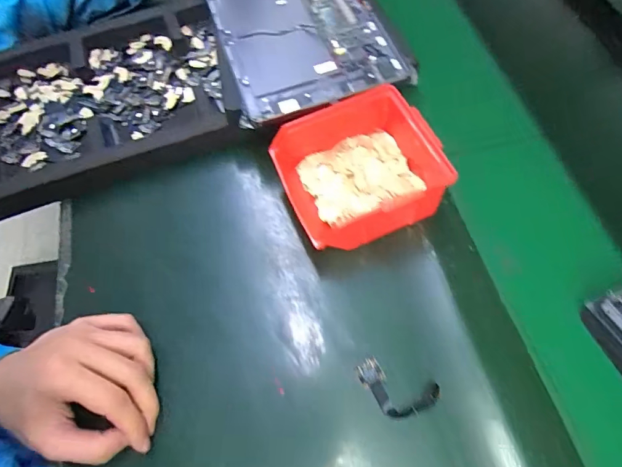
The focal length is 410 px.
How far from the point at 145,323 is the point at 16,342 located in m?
0.105

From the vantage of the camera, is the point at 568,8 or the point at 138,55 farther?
the point at 568,8

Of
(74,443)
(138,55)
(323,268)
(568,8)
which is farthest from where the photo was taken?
(568,8)

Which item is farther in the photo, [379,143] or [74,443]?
[379,143]

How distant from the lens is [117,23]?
1.699 feet

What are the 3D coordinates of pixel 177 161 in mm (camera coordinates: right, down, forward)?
(-140, -75, 426)

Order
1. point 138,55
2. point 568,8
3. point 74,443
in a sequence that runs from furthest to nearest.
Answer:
1. point 568,8
2. point 138,55
3. point 74,443

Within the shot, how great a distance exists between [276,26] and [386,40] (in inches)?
4.80

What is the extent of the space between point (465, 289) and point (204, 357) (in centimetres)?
24.0

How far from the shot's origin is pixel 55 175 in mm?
416

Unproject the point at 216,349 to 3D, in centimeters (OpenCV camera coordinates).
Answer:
(-8.1, 9.9, 34.8)

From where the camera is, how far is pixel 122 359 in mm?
312

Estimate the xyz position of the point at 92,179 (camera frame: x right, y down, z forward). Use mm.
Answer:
(-225, -55, 417)

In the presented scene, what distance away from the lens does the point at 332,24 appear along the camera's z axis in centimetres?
44.6

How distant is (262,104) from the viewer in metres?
0.407

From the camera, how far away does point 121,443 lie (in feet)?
0.983

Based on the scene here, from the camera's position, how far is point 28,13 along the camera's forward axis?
1.612ft

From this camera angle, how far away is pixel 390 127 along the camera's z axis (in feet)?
1.385

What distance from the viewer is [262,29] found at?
446 mm

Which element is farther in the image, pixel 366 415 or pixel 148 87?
pixel 148 87

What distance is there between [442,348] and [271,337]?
0.147 metres

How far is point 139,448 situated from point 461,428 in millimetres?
244

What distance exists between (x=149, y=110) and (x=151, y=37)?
0.114 meters
